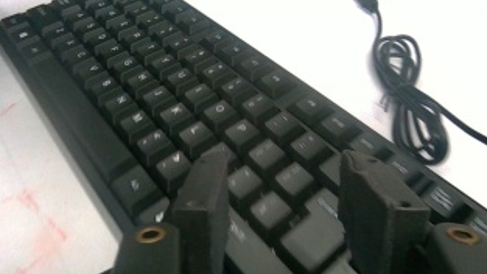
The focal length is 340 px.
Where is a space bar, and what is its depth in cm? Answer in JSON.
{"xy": [109, 156], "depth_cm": 16.7}
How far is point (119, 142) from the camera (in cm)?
17.2
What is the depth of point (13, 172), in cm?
18.3
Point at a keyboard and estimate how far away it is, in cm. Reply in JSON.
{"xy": [157, 92], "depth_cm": 19.2}
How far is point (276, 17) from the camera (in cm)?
28.2
